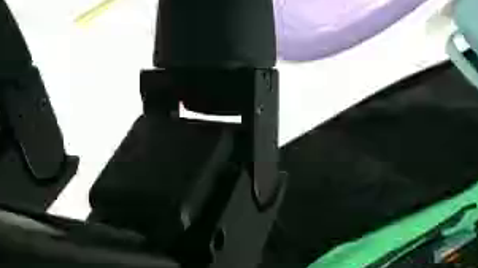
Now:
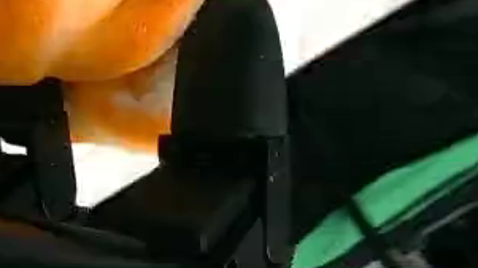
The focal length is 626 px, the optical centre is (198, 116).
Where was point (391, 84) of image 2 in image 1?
[340, 166]
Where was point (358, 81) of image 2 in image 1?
[310, 162]
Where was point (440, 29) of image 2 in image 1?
[384, 117]
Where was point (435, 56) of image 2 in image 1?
[379, 141]
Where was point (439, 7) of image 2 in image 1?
[383, 97]
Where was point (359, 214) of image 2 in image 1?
out of view
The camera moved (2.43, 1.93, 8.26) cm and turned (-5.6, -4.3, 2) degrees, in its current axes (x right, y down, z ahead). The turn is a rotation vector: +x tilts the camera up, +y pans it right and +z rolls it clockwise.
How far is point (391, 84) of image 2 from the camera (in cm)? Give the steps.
In image 1: (340, 166)
Lens distortion: small
Corrected for the turn = (340, 166) rotated by (5.6, 4.3, -2) degrees = (391, 99)
Parallax in y = 99 − 84 = 15 px
Pixels from centre = 99 − 116 = -17 px
Depth = (focal length × move down − pixels from centre × move ahead) ÷ parallax = (626 × 1.93 − (-17) × 8.26) ÷ 15 = (1208.18 − (-140.42)) ÷ 15 = 1348.6 ÷ 15 = 89.9 cm
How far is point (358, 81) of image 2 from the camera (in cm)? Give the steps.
In image 1: (310, 162)
Lens distortion: small
Corrected for the turn = (310, 162) rotated by (5.6, 4.3, -2) degrees = (359, 96)
Parallax in y = 96 − 81 = 15 px
Pixels from centre = 96 − 116 = -20 px
Depth = (focal length × move down − pixels from centre × move ahead) ÷ parallax = (626 × 1.93 − (-20) × 8.26) ÷ 15 = (1208.18 − (-165.2)) ÷ 15 = 1373.38 ÷ 15 = 91.6 cm
